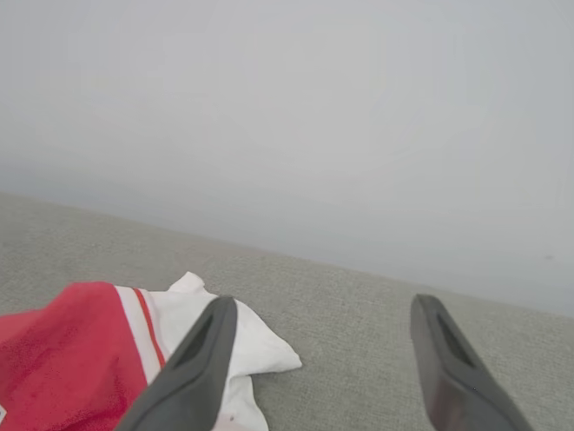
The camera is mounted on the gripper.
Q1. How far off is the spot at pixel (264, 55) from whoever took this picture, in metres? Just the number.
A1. 0.434

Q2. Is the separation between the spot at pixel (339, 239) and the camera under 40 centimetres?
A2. No

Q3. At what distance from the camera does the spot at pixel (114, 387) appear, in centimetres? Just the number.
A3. 22.3

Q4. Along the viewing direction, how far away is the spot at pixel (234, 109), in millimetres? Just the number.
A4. 481

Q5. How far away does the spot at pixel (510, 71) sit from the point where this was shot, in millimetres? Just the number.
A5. 371

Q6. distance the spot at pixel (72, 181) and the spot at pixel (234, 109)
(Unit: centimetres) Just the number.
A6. 29.8

